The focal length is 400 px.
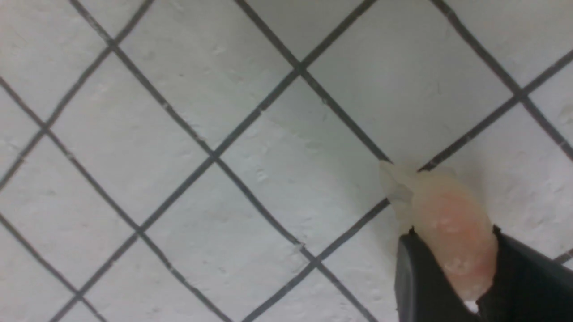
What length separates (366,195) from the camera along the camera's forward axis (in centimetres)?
14.4

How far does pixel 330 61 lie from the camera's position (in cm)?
13.6

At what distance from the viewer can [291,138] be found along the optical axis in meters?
0.144

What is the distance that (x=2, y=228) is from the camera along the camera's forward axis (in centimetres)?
17.5

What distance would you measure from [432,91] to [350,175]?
0.039 m

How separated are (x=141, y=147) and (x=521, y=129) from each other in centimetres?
13.3

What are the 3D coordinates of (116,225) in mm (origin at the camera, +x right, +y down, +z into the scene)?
(-69, 24, 165)

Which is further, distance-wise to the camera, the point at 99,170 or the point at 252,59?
the point at 99,170

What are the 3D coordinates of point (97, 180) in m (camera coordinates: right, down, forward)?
(-0.075, 0.006, 0.162)

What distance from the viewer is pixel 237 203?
15.3 cm

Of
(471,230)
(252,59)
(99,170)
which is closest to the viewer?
(471,230)

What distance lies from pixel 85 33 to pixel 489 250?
0.151 meters

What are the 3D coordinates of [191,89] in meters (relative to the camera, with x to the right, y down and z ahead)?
(-0.034, -0.028, 0.146)

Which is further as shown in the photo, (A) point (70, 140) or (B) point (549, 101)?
(A) point (70, 140)

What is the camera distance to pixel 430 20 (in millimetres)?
128

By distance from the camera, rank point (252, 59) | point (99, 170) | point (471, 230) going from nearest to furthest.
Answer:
point (471, 230) → point (252, 59) → point (99, 170)

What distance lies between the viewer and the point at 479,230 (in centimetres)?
11.9

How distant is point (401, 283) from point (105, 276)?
0.396 ft

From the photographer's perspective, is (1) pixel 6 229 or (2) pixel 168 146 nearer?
(2) pixel 168 146

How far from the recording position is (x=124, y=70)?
0.490 feet

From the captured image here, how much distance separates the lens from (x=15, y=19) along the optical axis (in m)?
0.153

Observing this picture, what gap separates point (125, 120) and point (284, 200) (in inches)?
2.64

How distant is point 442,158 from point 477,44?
3.8cm
